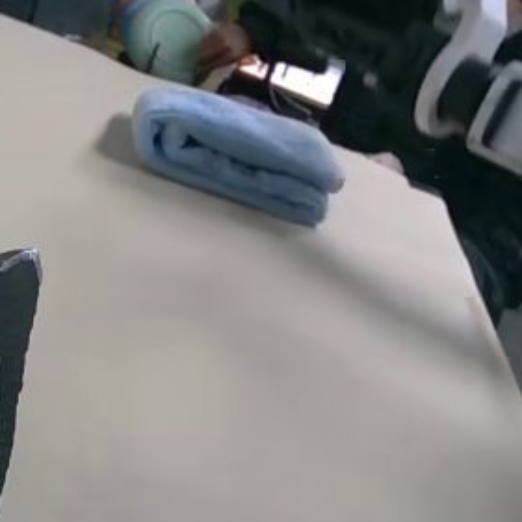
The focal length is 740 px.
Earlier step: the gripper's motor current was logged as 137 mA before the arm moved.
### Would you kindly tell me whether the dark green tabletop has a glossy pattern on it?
The tabletop is actually a plain, pale cream or beige colour rather than dark green.

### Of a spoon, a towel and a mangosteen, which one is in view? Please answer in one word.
Towel

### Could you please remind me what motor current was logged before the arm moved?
The logged motor current was 137 mA.

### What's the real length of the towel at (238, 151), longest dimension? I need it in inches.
6.1

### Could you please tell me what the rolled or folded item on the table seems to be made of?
It seems to be made of soft, fluffy fabric.

